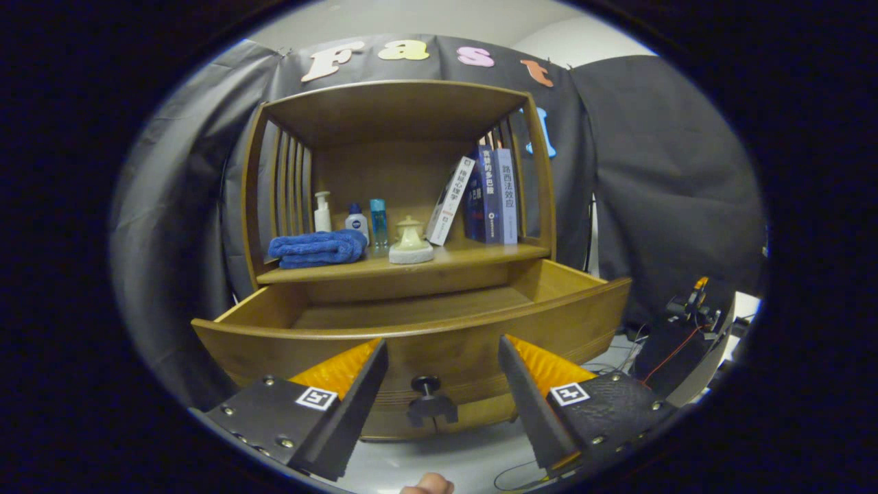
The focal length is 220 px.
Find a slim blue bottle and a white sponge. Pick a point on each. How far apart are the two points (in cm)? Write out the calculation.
Slim blue bottle: pixel (376, 204), depth ≈ 54.9 cm
White sponge: pixel (400, 256), depth ≈ 34.1 cm
Gap across the image ≈ 18.7 cm
Depth gap = 54.9 − 34.1 = 20.8 cm
Total distance = √(gap across the image² + depth gap²) = √(18.7² + 20.8²) = 28.0 cm
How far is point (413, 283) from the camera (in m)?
0.487
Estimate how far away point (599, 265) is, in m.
0.974
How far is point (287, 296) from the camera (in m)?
0.355
